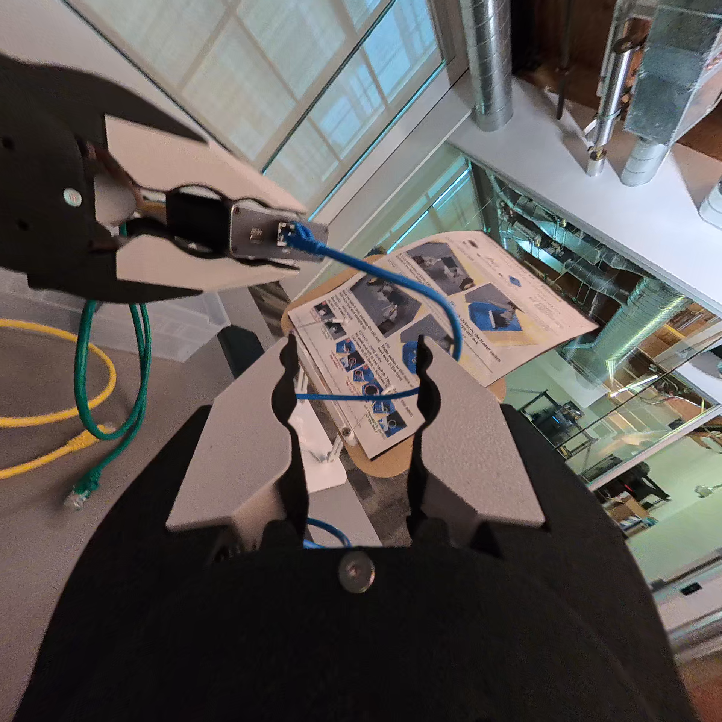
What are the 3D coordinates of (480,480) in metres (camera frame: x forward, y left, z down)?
(0.070, -0.028, 0.028)

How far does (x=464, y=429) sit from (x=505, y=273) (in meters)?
0.520

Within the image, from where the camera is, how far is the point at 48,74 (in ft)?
0.382

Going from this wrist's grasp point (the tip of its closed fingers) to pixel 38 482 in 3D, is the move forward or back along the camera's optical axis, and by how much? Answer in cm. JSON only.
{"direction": "forward", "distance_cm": 9.5}

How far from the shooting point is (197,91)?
222.8 cm

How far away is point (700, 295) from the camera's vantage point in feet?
6.588

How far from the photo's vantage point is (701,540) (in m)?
2.918

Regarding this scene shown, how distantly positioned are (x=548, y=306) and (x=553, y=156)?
3019 mm

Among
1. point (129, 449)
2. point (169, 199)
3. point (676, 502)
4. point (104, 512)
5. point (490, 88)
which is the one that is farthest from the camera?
point (676, 502)

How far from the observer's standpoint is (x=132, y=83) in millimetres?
1985

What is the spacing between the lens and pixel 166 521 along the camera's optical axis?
0.203 ft

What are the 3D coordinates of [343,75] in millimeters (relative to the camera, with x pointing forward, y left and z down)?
(2645, 153, -2497)

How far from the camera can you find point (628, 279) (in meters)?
3.492

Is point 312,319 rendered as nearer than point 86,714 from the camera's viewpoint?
No

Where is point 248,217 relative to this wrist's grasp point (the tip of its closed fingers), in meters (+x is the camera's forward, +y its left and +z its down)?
(0.013, 0.060, -0.068)

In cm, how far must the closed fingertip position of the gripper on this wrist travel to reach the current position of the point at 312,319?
36.7

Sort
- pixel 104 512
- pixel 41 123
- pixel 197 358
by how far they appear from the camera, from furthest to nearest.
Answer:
pixel 197 358, pixel 104 512, pixel 41 123

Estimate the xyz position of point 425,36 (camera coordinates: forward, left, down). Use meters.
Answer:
(2.762, -0.591, -2.960)

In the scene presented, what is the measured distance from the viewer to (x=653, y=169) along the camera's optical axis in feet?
6.986

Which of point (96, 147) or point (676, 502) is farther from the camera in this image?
point (676, 502)

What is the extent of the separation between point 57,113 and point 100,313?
0.931 ft

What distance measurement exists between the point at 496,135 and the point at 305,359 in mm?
3546

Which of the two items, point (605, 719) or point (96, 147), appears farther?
point (96, 147)

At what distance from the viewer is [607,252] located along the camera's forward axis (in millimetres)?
2981

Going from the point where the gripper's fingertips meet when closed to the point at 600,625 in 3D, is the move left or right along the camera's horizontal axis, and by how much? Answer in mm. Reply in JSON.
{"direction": "right", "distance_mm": 39}

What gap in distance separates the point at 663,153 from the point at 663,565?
3613 mm

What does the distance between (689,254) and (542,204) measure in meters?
1.081
